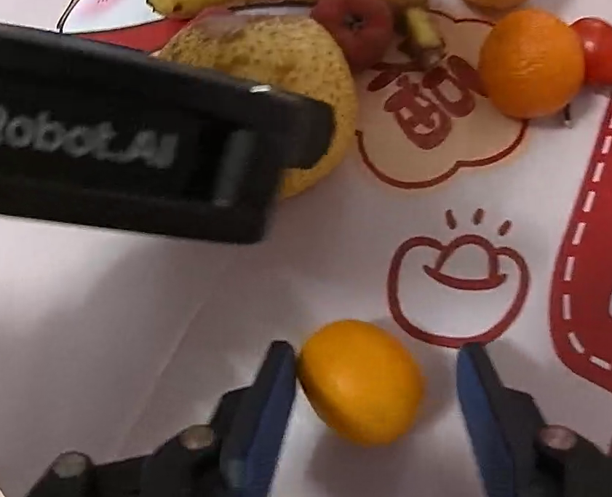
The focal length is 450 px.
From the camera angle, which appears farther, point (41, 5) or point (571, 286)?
point (41, 5)

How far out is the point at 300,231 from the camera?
6.17 inches

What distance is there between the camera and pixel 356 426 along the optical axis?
0.354 feet

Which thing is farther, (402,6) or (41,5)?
(41,5)

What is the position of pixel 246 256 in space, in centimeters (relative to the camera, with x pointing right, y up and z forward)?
(-2.2, -0.3, 16.0)

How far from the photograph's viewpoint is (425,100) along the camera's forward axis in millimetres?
161

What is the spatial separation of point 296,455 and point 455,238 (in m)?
0.089

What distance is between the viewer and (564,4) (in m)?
0.160

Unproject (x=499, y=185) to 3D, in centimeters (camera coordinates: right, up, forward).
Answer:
(6.7, 2.2, 14.2)

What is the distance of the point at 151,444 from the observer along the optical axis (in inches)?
5.80

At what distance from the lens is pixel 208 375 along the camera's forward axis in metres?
0.149

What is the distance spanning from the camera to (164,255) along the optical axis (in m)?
0.169

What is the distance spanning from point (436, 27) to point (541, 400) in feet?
0.512

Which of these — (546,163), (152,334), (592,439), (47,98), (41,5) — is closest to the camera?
(47,98)

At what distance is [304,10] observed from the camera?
19.3cm

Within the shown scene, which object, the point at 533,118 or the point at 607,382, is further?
the point at 533,118

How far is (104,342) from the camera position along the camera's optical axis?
0.165m

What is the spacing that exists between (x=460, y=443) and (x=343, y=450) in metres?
0.037

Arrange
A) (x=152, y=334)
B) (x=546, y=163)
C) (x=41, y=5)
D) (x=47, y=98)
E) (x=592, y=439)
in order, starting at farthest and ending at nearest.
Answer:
(x=41, y=5), (x=152, y=334), (x=546, y=163), (x=592, y=439), (x=47, y=98)

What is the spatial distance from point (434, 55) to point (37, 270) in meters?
0.202

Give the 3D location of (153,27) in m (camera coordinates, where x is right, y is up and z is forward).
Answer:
(-0.092, 0.124, 0.221)

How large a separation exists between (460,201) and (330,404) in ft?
0.266

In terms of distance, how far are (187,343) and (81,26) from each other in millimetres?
234
